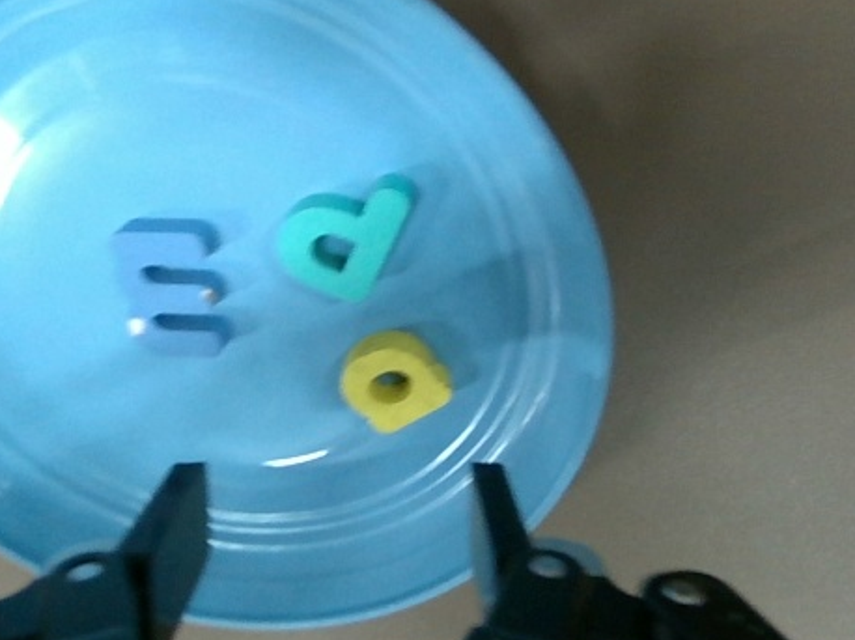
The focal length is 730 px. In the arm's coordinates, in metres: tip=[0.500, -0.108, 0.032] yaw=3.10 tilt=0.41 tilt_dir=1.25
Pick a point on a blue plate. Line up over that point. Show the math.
Blue plate: pixel (2, 10)
Spot straight below the gripper: (354, 417)
Offset right in the picture ≈ -0.071 m
Offset up in the picture ≈ 0.103 m
Picture right, in the arm's axes = (cos(yaw), sin(yaw)) = (cos(3.10), sin(3.10)) = (-0.999, 0.042)
Picture up, in the arm's axes = (-sin(yaw), cos(yaw)) = (-0.042, -0.999)
Move = offset right × picture right + offset up × picture up = -0.071 × (-0.999, 0.042) + 0.103 × (-0.042, -0.999) = (0.067, -0.106) m
New position = tip + move = (0.500, -0.108) + (0.067, -0.106) = (0.567, -0.214) m
Distance to move = √(0.067² + (-0.106)²) = 0.125 m
Lined up before moving (within 0.02 m)? 0.125 ≥ 0.02, so no
